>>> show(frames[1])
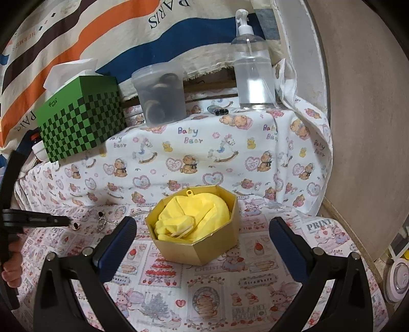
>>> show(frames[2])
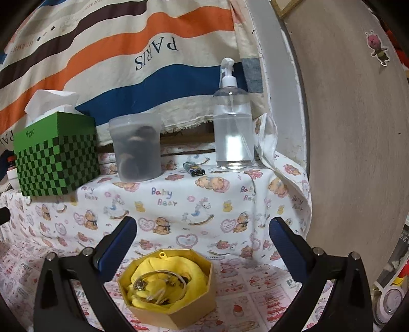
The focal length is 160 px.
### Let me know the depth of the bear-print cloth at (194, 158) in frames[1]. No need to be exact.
251 mm

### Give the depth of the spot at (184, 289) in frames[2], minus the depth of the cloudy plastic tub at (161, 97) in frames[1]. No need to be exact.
-78 mm

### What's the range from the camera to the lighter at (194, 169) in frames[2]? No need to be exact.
244 mm

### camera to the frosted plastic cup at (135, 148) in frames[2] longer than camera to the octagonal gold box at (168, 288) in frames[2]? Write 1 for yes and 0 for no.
1

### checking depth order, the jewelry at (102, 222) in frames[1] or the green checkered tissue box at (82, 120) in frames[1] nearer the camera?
the green checkered tissue box

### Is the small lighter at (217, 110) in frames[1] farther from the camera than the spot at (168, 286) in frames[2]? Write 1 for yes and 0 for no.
1

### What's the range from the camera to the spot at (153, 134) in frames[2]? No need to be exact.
233 mm

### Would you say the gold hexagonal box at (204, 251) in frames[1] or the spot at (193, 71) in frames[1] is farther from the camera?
the spot at (193, 71) in frames[1]

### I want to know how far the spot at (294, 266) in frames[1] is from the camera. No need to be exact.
62 mm

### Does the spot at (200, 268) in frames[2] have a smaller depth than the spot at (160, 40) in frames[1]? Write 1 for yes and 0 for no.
1

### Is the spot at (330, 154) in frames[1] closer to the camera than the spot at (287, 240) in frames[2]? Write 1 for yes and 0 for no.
0

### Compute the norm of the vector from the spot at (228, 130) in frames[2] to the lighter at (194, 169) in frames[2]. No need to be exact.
92 mm

